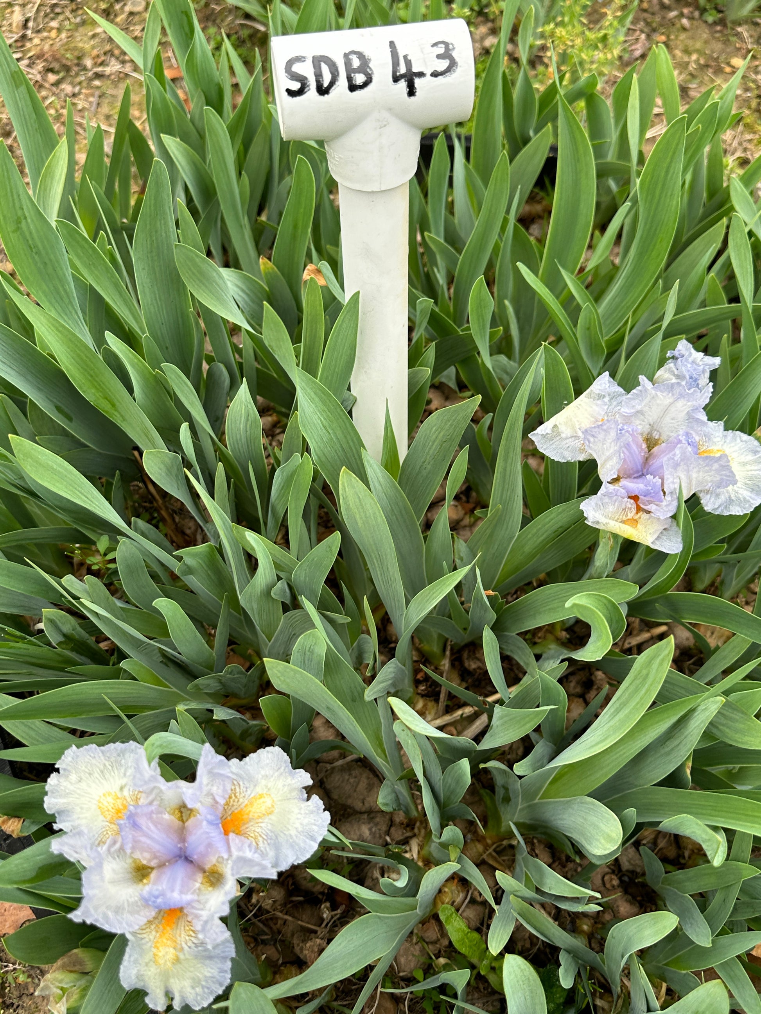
The range from the camera to the surface at (517, 297) is fifty-nine centimetres.
The surface at (316, 6) is farther from the camera than the surface at (602, 397) by fourteen centimetres.
The straight-line distance between the white pvc stake near (374, 170) and the surface at (602, 397) is twelve centimetres.
As the crow flies, the surface at (517, 297) to the surface at (316, 6) is eighteen centimetres.
Measured from the camera, the white pvc stake near (374, 170) is forty-one centimetres away.
The surface at (676, 405) lies at roughly forty-two centimetres from the camera.
